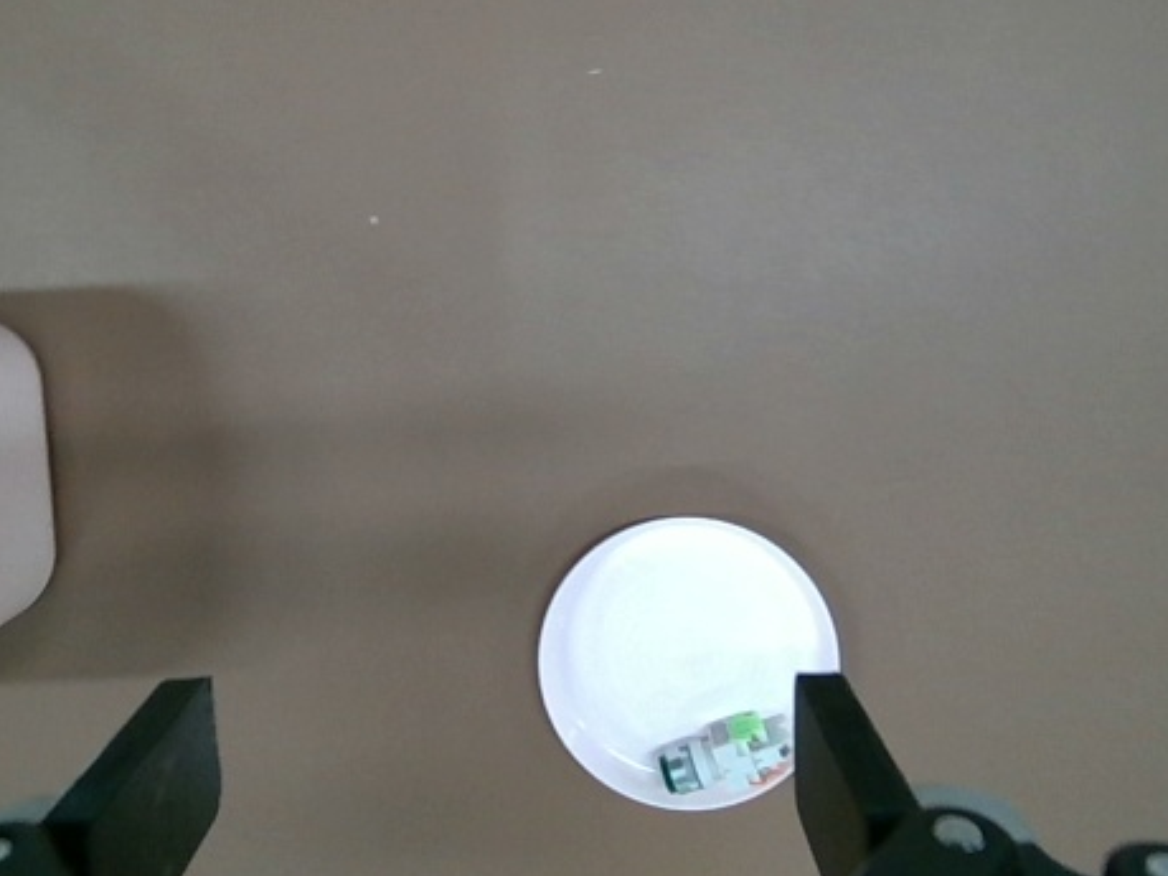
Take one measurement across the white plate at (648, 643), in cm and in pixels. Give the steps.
Actual size ≈ 18.2 cm
Opposite edges: (621, 792), (743, 530)
Size in pixels = √((743 − 621)² + (792 − 530)²) = 289 px
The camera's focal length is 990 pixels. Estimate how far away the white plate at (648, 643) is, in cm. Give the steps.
Distance from the camera = focal length × actual size / size in pixels = 990 × 18.2 / 289 = 62.3 cm
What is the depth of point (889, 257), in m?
0.606
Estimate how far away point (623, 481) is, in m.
0.620
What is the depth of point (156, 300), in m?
0.635
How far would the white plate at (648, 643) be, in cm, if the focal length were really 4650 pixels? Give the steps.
Distance from the camera = focal length × actual size / size in pixels = 4650 × 18.2 / 289 = 292.8 cm
